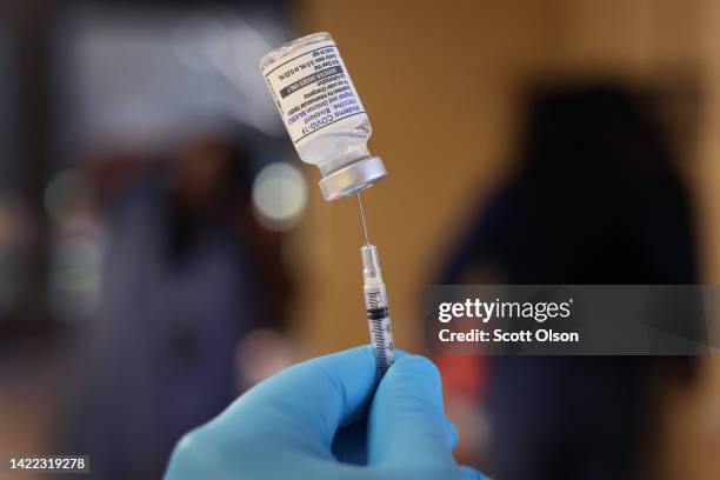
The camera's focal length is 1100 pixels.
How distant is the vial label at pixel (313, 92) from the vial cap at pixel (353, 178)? 1.1 in
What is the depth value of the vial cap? 12.9 in
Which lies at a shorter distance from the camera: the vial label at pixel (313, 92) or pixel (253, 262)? the vial label at pixel (313, 92)
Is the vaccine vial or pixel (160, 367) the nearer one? the vaccine vial
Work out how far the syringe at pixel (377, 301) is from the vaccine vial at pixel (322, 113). 2.4 in
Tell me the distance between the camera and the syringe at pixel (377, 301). 13.3 in
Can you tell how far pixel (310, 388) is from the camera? 13.0 in
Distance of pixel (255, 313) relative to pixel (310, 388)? 3.2 in
